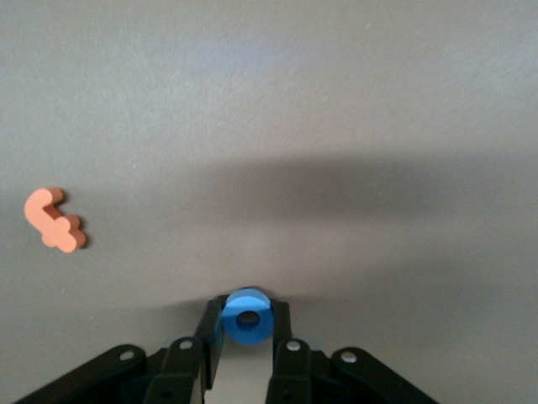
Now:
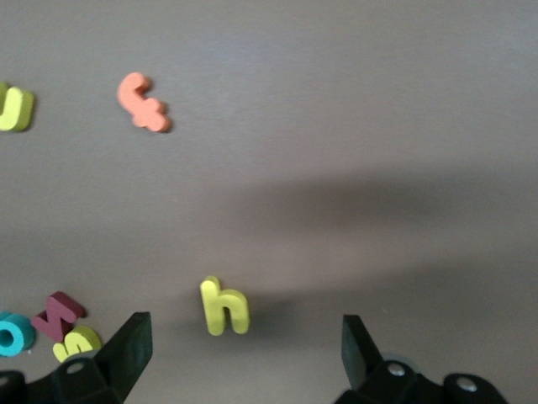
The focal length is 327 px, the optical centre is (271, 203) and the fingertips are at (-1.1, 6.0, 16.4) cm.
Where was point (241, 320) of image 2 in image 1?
out of view
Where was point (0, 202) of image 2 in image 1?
out of view
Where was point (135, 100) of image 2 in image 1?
[45, 218]
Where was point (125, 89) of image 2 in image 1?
[33, 206]
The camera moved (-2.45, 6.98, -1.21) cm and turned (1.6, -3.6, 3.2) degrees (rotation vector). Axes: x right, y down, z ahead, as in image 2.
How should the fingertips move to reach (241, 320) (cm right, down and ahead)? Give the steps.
Match in image 1: out of view, so can't triangulate
Depth: about 18.3 cm
Right of the camera = (x - centre x) * depth / focal length = (241 - 271) * 18.3 / 327 = -1.7 cm
Down from the camera = (y - centre y) * depth / focal length = (320 - 203) * 18.3 / 327 = 6.5 cm
From the fingertips = (right, down, depth) - fingertips = (-1.7, 6.5, 18.3) - (-1.1, 6.0, 16.4) = (-0.6, 0.5, 1.9) cm
If I closed now, would that point be between the fingertips? no
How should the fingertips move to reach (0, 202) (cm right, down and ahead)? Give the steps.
Match in image 1: out of view, so can't triangulate
Depth: about 19.0 cm
Right of the camera: about -16.0 cm
Down from the camera: about -0.1 cm
From the fingertips = (right, down, depth) - fingertips = (-16.0, -0.1, 19.0) - (-1.1, 6.0, 16.4) = (-14.9, -6.1, 2.6) cm
If I closed now, would that point be between the fingertips? no
